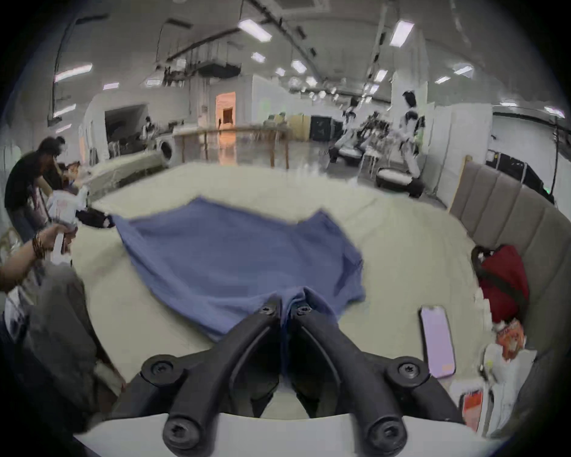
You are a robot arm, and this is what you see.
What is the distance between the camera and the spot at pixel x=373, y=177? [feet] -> approximately 9.3 ft
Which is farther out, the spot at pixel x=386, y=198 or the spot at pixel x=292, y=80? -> the spot at pixel x=292, y=80
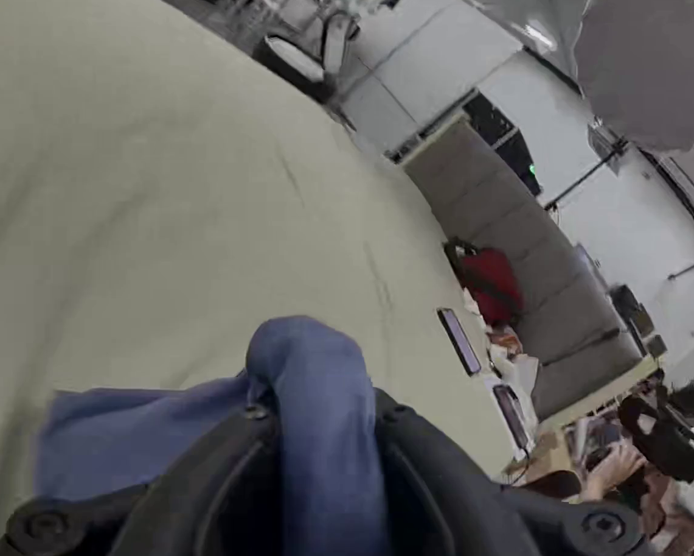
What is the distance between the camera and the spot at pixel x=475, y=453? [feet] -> approximately 1.7 ft
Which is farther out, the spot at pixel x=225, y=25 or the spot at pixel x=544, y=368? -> the spot at pixel x=225, y=25
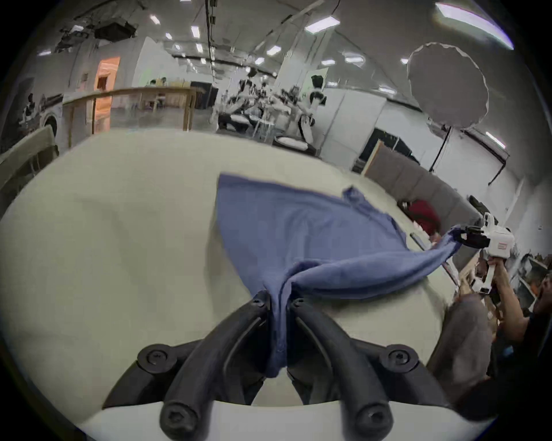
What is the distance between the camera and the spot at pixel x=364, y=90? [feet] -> approximately 19.2 ft
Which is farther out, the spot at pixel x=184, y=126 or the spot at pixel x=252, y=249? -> the spot at pixel x=184, y=126
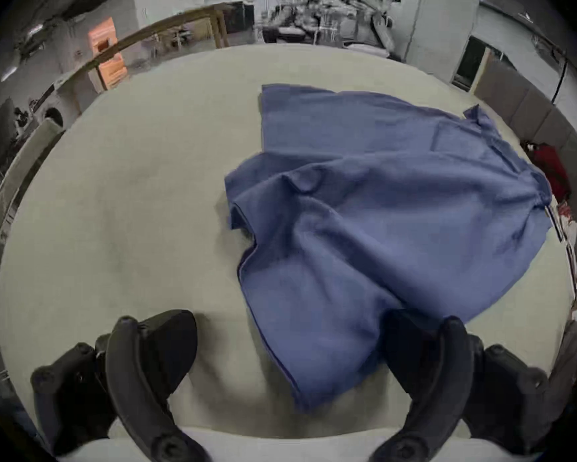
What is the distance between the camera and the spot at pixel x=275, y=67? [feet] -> approximately 0.9 ft
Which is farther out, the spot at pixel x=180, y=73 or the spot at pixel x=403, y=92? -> the spot at pixel x=180, y=73
